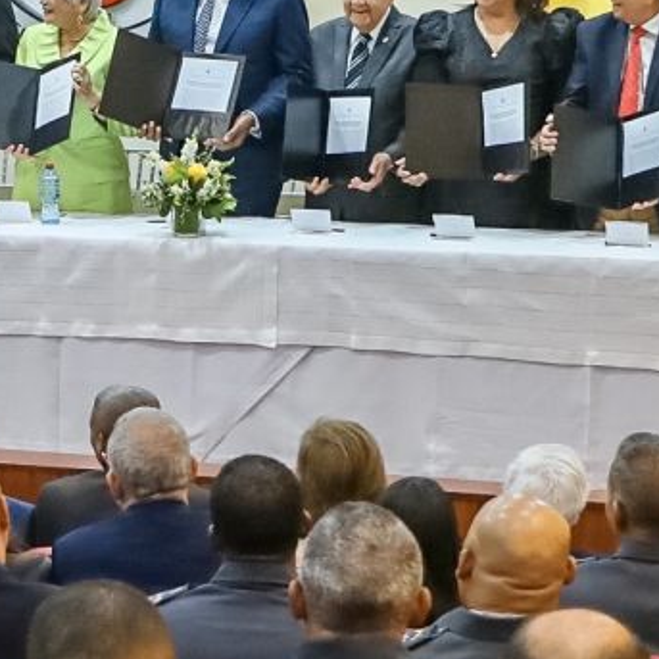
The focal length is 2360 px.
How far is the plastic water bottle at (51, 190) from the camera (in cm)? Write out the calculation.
Edge pixels: (50, 164), (50, 224)
Physical span: about 17.6 cm
Apparent span = 224 - 164 = 60 px
Depth = focal length * physical span / apparent span = 2360 * 17.6 / 60 = 692.3 cm
